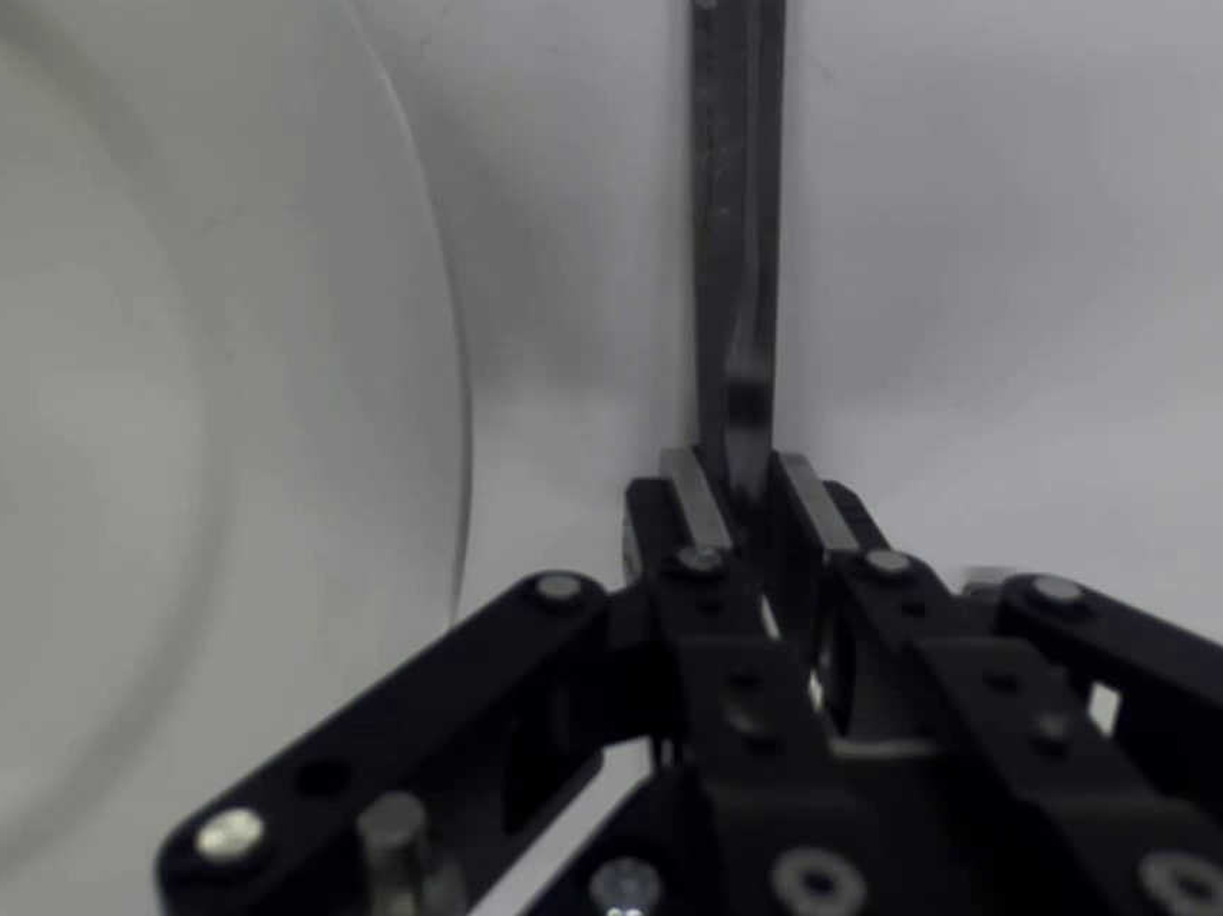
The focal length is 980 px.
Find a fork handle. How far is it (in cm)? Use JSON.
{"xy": [740, 172], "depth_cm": 15.7}
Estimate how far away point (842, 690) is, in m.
0.125
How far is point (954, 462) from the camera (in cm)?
16.7
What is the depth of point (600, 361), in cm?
16.7
